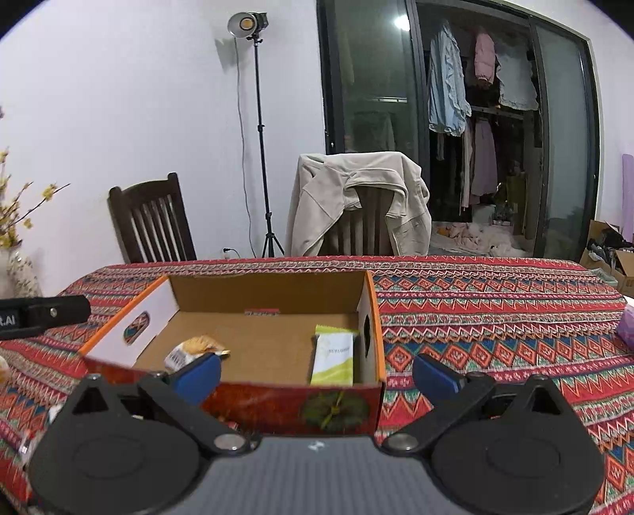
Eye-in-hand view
Camera distance of the point at column 245, row 52 (m)? A rough figure will do. Number only. Answer: 1.4
How far away from the viewer does the point at column 495, row 248 sit (m)? A rough figure will do. Number only. Answer: 2.5
What distance is the point at column 393, row 391 from the camera at (m)? A rough figure will do. Number only. Answer: 0.3
please estimate depth for the point at column 535, row 248
Report lengths in m. A rough figure will do. Number only. Answer: 2.0
How far back from the lens is the point at column 230, row 77 (m)? A rough figure will do. Number only. Answer: 1.4
Say the depth of the point at column 481, row 235. Report lengths in m. A rough figure will do. Number only. Answer: 2.9
